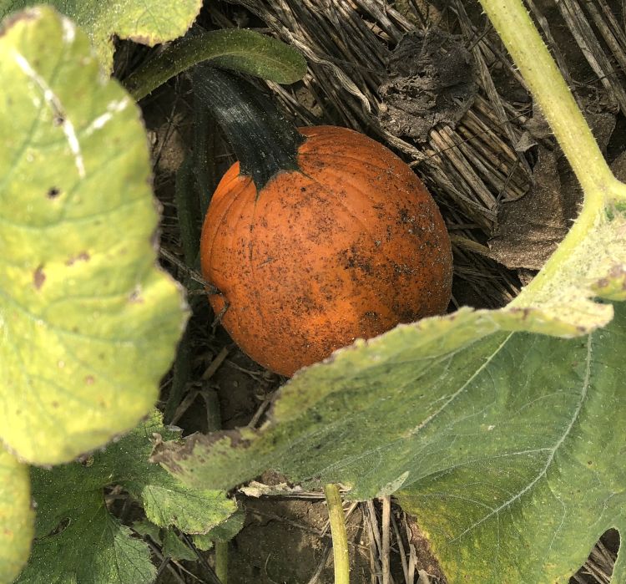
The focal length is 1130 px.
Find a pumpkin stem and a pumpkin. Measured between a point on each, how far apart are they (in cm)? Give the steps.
Pumpkin stem: at (249, 124), depth ≈ 80.8 cm
Pumpkin: at (319, 242), depth ≈ 76.1 cm
Gap in the image plane ≈ 10.0 cm
Depth gap = 80.8 - 76.1 = 4.7 cm
Straight-line distance = √(gap in the image plane² + depth gap²) = √(10.0² + 4.7²) = 11.0 cm
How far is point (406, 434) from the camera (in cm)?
67.7
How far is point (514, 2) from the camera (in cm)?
69.0
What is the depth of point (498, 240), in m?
0.87
